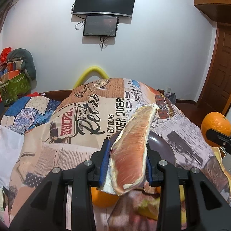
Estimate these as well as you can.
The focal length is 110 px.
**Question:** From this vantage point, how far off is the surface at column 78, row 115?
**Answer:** 41.4 centimetres

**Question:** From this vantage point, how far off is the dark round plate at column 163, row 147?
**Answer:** 29.4 centimetres

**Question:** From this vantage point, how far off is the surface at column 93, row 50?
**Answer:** 119.7 centimetres

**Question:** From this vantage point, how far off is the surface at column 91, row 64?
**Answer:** 130.1 centimetres

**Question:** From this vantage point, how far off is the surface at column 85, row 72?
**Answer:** 131.4 centimetres

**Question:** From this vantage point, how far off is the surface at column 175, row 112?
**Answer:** 51.8 centimetres

